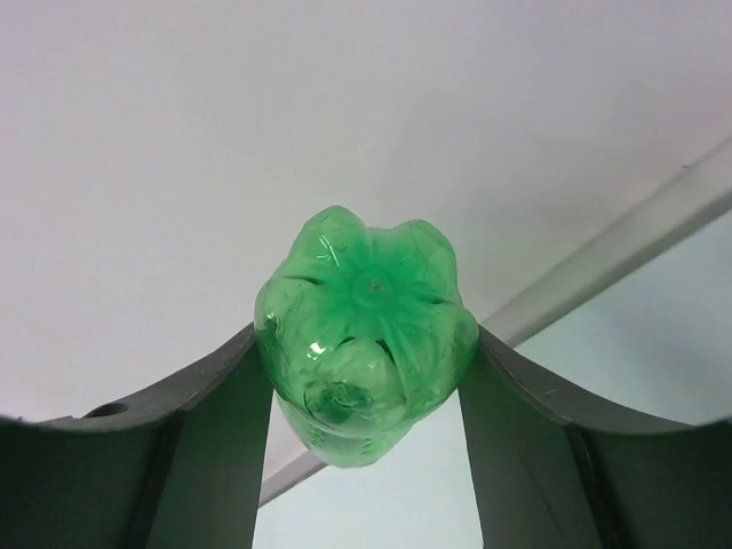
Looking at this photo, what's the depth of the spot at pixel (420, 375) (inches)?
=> 4.3in.
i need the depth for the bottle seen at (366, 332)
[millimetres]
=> 111mm.
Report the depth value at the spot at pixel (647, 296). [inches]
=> 7.7in.
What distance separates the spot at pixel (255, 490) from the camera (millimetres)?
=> 117mm.
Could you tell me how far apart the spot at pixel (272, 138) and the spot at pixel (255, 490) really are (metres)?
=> 0.131m.
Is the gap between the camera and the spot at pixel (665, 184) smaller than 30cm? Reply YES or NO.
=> YES.
